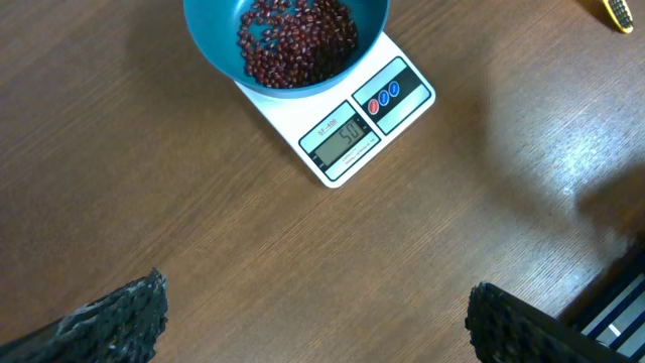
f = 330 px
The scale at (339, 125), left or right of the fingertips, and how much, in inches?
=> right: 0.6 in
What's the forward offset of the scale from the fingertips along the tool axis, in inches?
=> 10.0 in
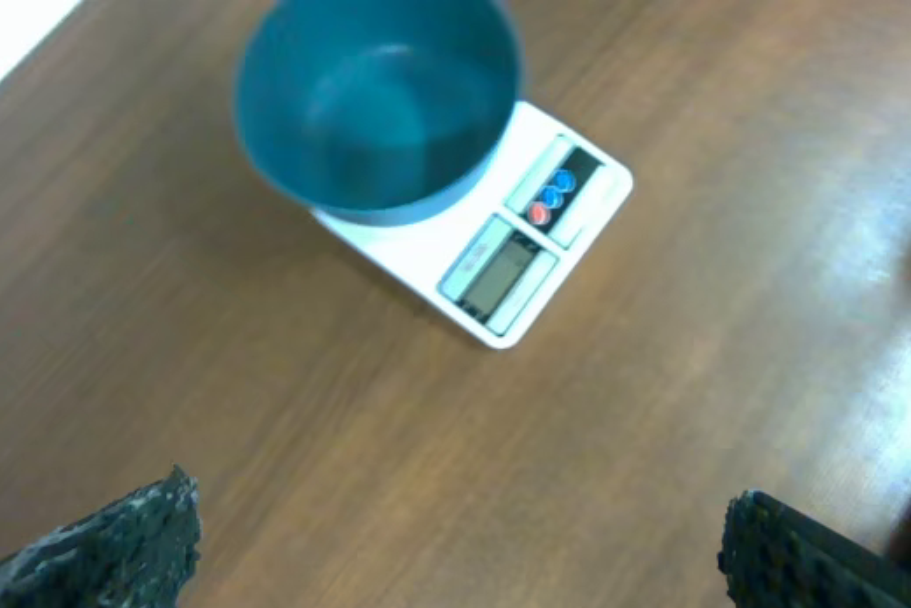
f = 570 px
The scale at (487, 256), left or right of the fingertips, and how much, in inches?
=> right: 0.5 in
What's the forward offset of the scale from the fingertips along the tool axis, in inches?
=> 11.3 in
